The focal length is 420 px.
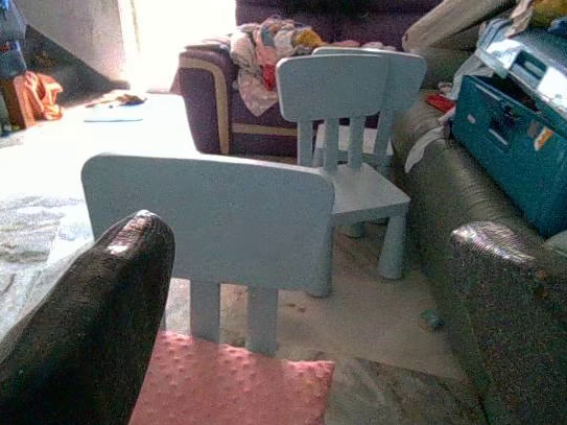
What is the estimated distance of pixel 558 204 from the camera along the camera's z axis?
72.8cm

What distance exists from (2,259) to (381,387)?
125.3cm

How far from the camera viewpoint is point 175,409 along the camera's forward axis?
21.61 inches

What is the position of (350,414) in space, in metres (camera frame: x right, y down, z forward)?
(0.151, 0.455, 0.969)

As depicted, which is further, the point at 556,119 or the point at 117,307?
the point at 556,119

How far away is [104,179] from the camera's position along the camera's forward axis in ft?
1.972

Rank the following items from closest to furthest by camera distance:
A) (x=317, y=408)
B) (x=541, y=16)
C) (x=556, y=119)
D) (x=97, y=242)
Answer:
(x=97, y=242), (x=317, y=408), (x=556, y=119), (x=541, y=16)

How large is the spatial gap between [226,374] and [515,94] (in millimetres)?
876

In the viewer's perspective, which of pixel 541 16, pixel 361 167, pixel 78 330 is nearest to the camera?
pixel 78 330

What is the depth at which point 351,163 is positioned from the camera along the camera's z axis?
141.0cm

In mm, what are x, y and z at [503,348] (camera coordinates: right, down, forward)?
(43, 26, 83)

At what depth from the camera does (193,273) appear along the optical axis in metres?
0.640

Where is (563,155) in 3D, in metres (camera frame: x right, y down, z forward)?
(0.476, -0.098, 0.724)

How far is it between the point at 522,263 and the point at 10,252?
5.466 ft

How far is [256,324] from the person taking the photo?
660 mm

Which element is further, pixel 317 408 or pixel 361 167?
pixel 361 167

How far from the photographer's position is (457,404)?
3.261ft

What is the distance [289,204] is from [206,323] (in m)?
0.242

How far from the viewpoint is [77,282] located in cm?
6.9

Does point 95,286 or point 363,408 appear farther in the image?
point 363,408

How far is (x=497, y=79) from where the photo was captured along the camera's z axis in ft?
3.480

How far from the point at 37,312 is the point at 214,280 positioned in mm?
584

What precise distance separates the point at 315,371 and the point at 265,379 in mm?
75
